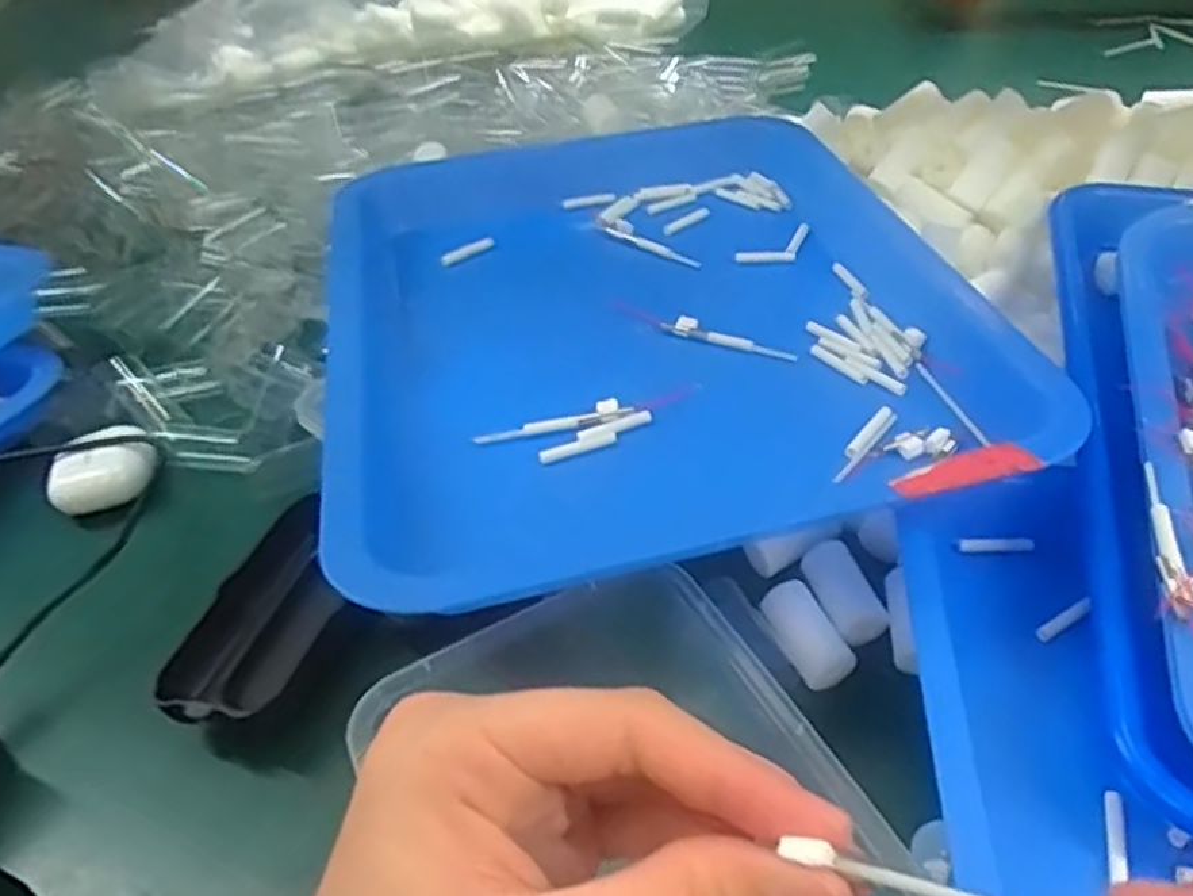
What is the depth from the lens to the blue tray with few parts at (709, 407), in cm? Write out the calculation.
Edges: (320, 554), (1088, 401)
Real size across the line of sight ≈ 36.1 cm
Size in the image = sqrt((1088 - 320)^2 + (554 - 401)^2) = 783 px
Focal length ≈ 900 px
Distance = focal length * real size / size in the image = 900 * 36.1 / 783 = 41.5 cm
